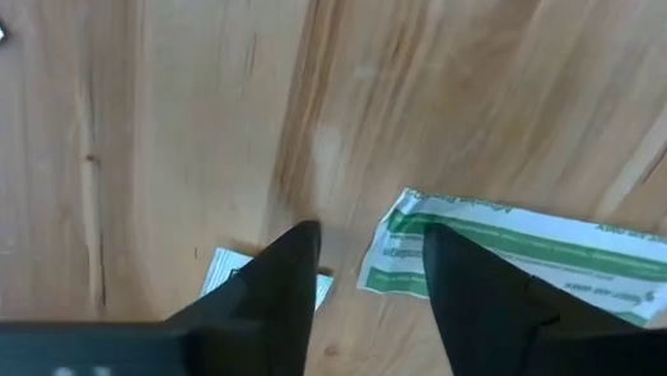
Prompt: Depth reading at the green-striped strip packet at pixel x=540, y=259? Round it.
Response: About 10 centimetres.

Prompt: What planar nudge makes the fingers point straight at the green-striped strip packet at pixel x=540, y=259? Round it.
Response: Right: 4 centimetres and down: 0 centimetres.

